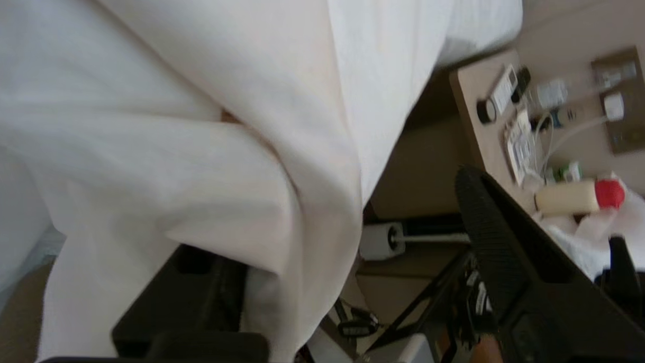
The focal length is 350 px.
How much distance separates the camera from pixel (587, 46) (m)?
0.848 m
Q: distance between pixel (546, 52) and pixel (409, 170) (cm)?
47.7 cm
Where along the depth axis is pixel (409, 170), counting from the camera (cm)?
92.2 cm
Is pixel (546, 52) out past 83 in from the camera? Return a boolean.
false
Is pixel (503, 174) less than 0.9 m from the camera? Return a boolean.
true
